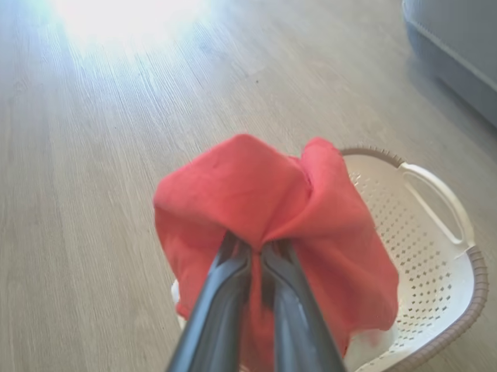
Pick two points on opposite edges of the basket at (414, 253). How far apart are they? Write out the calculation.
True size ≈ 20.2 cm
Opposite edges: (414, 165), (416, 366)
Size in pixels = sqrt((416 - 414)^2 + (366 - 165)^2) = 201 px
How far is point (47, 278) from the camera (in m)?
0.51
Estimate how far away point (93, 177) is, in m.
0.60
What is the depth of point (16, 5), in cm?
102.1
